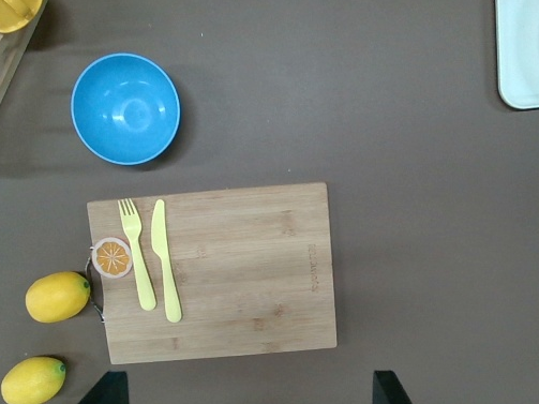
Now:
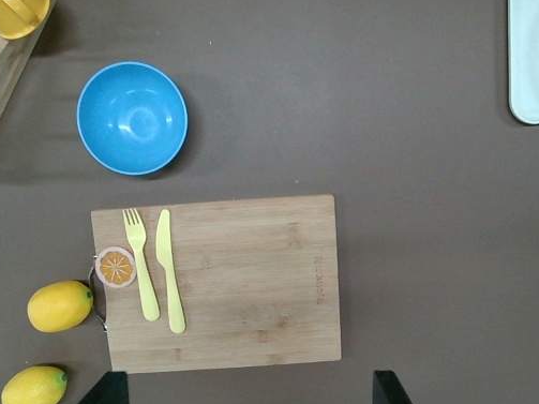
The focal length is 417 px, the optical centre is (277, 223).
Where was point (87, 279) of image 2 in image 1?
[84, 270]
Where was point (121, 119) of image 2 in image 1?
[115, 110]
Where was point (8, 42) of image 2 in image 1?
[2, 36]
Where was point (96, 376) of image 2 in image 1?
[96, 371]
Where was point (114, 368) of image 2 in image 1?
[112, 359]
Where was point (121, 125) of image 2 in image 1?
[115, 117]
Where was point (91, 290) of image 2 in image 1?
[88, 281]
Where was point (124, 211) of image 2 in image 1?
[120, 202]
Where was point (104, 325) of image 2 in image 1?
[101, 315]
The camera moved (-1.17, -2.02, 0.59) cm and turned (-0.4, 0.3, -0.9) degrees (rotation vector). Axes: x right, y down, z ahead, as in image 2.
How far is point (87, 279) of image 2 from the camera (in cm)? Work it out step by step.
Match in image 1: (84, 270)
Lens distortion: small
Corrected for the turn = (84, 270) rotated by (0.4, -0.3, 0.9) degrees = (81, 264)
Disparity in y = 264 − 279 = -15 px
Pixels from centre = 264 − 223 = 41 px
Depth = (focal length × move down − pixels from centre × move ahead) ÷ disparity = (417 × (-2.02) − 41 × 0.59) ÷ (-15) = (-842.34 − 24.19) ÷ (-15) = -866.53 ÷ (-15) = 57.8 cm
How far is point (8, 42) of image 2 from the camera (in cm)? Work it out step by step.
Match in image 1: (2, 36)
Lens distortion: small
Corrected for the turn = (2, 36) rotated by (0.4, -0.3, 0.9) degrees = (1, 27)
Disparity in y = 27 − 42 = -15 px
Pixels from centre = 27 − 223 = -196 px
Depth = (focal length × move down − pixels from centre × move ahead) ÷ disparity = (417 × (-2.02) − (-196) × 0.59) ÷ (-15) = (-842.34 − (-115.64)) ÷ (-15) = -726.7 ÷ (-15) = 48.4 cm
